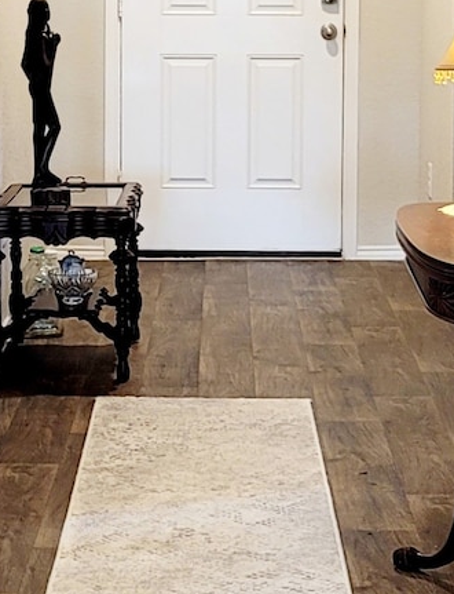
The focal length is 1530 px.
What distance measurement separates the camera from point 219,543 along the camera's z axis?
3222 millimetres

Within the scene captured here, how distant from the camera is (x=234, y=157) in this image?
20.3ft

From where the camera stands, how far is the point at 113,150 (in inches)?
243

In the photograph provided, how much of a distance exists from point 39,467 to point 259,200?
8.89 feet

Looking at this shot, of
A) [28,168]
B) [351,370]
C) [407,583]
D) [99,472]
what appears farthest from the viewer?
[28,168]

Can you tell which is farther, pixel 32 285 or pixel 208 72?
pixel 208 72

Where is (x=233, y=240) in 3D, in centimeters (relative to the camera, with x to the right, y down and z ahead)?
(3, -23, 627)

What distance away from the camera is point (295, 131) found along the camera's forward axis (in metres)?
6.17

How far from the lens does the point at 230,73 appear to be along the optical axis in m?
6.12

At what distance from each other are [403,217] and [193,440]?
1113mm

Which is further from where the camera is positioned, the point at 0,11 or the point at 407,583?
the point at 0,11

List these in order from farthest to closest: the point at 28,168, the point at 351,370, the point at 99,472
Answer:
the point at 28,168, the point at 351,370, the point at 99,472

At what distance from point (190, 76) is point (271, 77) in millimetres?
328

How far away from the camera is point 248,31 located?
6089 millimetres

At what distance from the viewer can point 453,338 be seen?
4930 mm

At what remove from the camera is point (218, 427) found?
13.2 ft

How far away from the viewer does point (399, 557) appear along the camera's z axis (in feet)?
10.2

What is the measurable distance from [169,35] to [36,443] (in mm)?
2627

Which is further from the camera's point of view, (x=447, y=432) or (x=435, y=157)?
(x=435, y=157)

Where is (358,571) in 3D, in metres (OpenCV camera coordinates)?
(0.26, 0.54, 3.10)

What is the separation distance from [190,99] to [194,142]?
0.18 m

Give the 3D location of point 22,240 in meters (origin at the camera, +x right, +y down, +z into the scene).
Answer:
(-0.72, -0.20, 5.37)

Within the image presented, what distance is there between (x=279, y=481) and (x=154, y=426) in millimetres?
530
